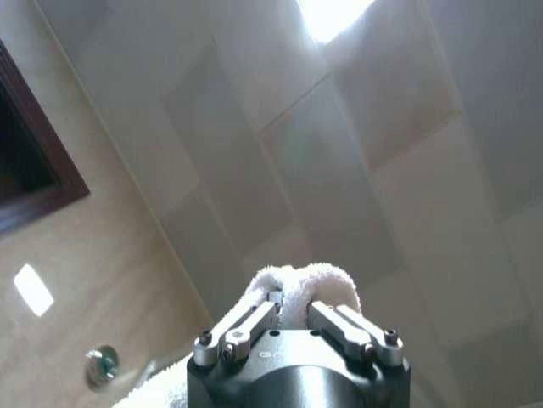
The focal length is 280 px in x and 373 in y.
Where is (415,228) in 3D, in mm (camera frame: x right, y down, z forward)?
(530, 55, 1027)

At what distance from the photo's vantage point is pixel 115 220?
1.113 metres

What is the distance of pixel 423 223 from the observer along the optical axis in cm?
101.5

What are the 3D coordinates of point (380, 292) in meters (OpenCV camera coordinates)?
(0.440, 0.258, 1.129)

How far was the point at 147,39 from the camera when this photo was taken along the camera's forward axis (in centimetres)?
105.1

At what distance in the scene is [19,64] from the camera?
1023 millimetres

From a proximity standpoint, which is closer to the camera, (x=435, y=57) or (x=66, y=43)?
(x=435, y=57)

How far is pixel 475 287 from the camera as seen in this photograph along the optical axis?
1.036m

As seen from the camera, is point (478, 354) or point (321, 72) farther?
point (478, 354)

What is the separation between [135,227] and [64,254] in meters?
0.285

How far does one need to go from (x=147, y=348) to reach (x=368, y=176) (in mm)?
951

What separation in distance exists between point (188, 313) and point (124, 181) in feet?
1.708

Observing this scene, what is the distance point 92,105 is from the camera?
1.183 m

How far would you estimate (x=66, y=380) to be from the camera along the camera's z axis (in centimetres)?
80.1

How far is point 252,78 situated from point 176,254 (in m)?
0.706

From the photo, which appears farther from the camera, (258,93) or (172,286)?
(172,286)

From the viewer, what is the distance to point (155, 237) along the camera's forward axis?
4.077 ft

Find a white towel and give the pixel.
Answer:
[296,281]
